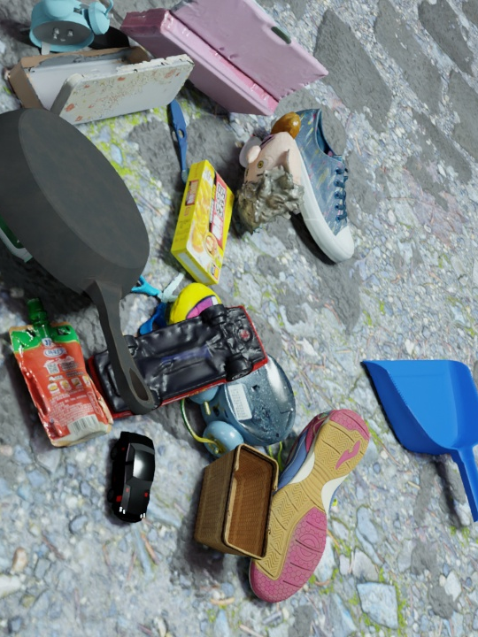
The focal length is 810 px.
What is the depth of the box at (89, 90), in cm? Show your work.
Edges: (11, 85), (193, 67)
True size parallel to the image plane ≈ 21.9 cm
Size in pixels = sqrt((193 - 11)^2 + (85 - 67)^2) = 183 px
Depth = focal length * true size / size in pixels = 810 * 21.9 / 183 = 96.9 cm
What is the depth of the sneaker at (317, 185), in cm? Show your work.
Edges: (313, 108), (333, 261)
True size parallel to the image plane ≈ 22.6 cm
Size in pixels = sqrt((333 - 313)^2 + (261 - 108)^2) = 154 px
Depth = focal length * true size / size in pixels = 810 * 22.6 / 154 = 118.9 cm
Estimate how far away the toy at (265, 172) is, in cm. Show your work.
Edges: (296, 113), (239, 230)
True size parallel to the image plane ≈ 17.4 cm
Size in pixels = sqrt((296 - 239)^2 + (230 - 113)^2) = 130 px
Depth = focal length * true size / size in pixels = 810 * 17.4 / 130 = 108.4 cm
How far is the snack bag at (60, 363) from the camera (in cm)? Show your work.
Edges: (28, 300), (88, 439)
True size parallel to the image plane ≈ 15.1 cm
Size in pixels = sqrt((88 - 28)^2 + (439 - 300)^2) = 151 px
Depth = focal length * true size / size in pixels = 810 * 15.1 / 151 = 81.0 cm
